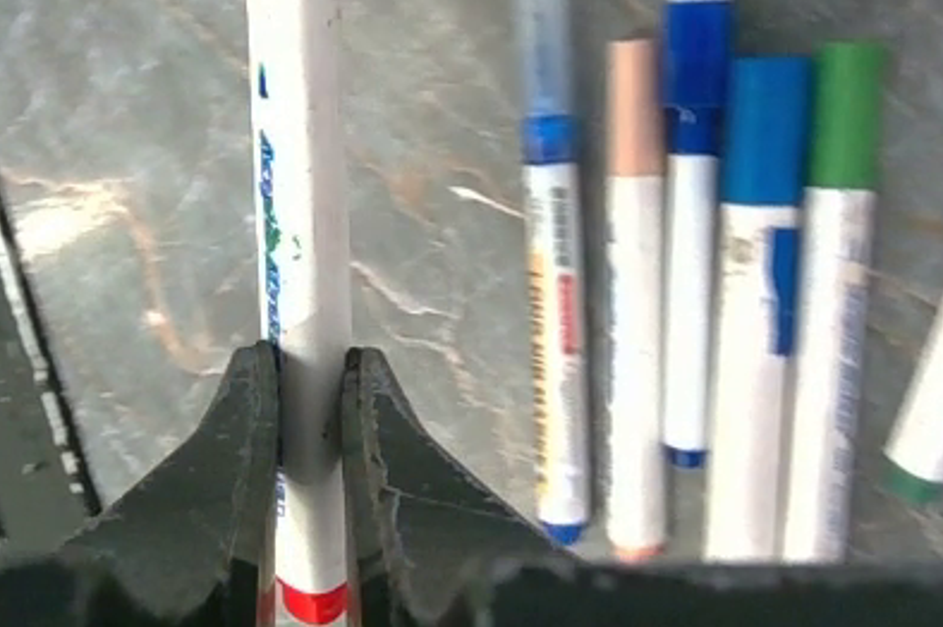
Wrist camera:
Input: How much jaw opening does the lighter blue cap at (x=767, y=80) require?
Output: 0.6 inches
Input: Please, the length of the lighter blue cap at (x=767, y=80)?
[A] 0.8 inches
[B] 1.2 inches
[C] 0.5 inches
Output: [B]
